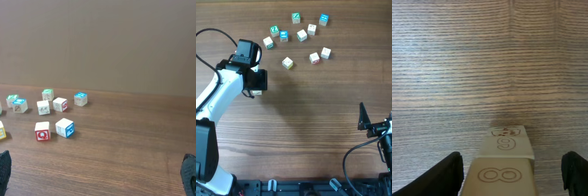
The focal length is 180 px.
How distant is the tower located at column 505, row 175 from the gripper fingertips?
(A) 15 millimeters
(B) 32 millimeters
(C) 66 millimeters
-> (A)
